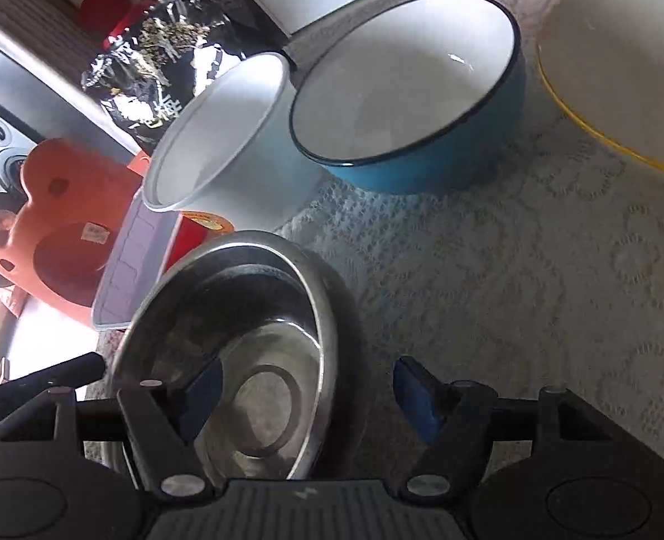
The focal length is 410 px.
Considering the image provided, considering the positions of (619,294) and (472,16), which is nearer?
(619,294)

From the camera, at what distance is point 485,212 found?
21.7 cm

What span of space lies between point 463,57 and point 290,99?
11.3cm

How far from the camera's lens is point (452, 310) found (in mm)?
203

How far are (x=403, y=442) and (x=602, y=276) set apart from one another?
122 mm

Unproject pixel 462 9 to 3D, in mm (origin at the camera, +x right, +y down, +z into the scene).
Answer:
(80, -153, 203)

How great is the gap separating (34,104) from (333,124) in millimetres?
1654

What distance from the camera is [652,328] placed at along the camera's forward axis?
141mm

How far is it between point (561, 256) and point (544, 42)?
0.103 meters

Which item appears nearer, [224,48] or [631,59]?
[631,59]

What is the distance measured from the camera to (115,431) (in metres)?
0.080

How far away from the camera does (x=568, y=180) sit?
0.194m

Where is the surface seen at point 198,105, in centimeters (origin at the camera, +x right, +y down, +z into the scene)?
(-11.6, -14.4, 33.1)

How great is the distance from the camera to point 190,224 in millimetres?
328

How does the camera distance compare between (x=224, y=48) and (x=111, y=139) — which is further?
(x=111, y=139)

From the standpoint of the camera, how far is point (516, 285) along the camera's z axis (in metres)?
0.189

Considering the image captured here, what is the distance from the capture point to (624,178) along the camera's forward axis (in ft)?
0.573
